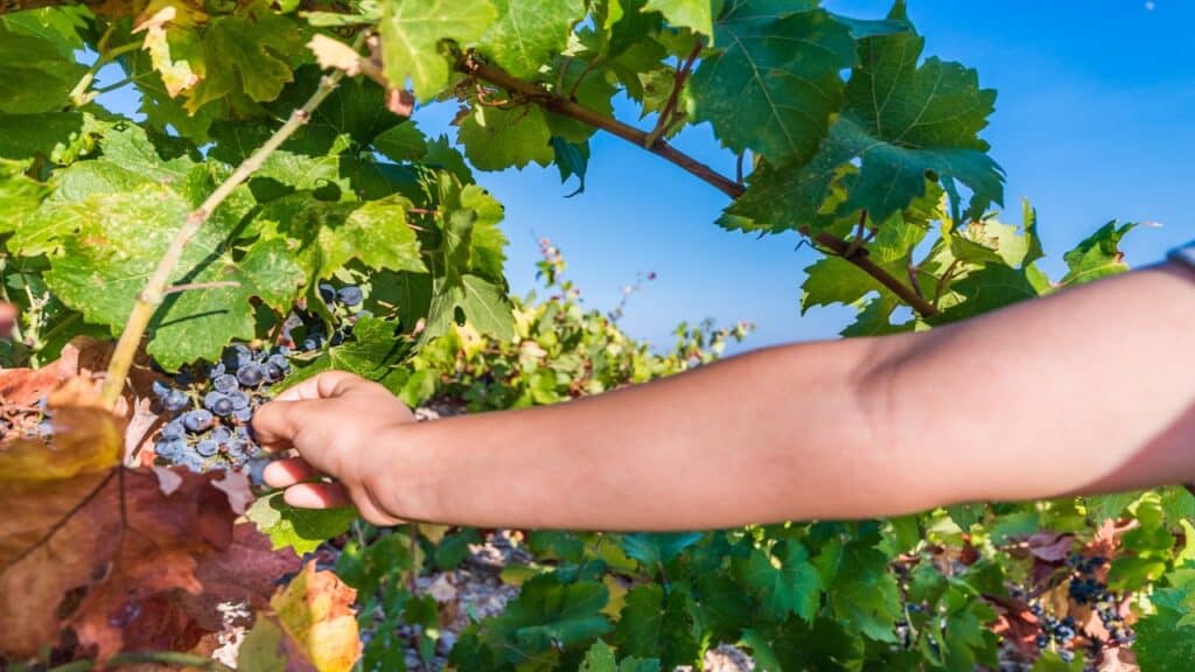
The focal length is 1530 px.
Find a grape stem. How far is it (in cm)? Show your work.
Location: (193, 228)
Opposite edges: (103, 396), (357, 37)
Apparent size = sqrt((357 - 103)^2 + (396 - 37)^2) = 440 px
Actual size: about 19.5 cm
Distance from the camera = focal length * actual size / apparent size = 1530 * 19.5 / 440 = 67.8 cm
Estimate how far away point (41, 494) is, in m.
0.66
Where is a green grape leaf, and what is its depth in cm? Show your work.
Location: (134, 258)
Opposite edges: (48, 215), (285, 306)
Apparent size = sqrt((285 - 48)^2 + (306 - 215)^2) = 254 px
Actual size: about 13.8 cm
Distance from the camera = focal length * actual size / apparent size = 1530 * 13.8 / 254 = 83.1 cm
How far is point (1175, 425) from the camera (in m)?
0.66
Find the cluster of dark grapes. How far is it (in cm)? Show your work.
Location: (242, 390)
Opposite edges: (162, 460), (358, 287)
Apparent size = sqrt((358 - 162)^2 + (460 - 287)^2) = 261 px
Actual size: about 14.6 cm
Distance from the camera = focal length * actual size / apparent size = 1530 * 14.6 / 261 = 85.6 cm
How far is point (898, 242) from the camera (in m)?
1.11
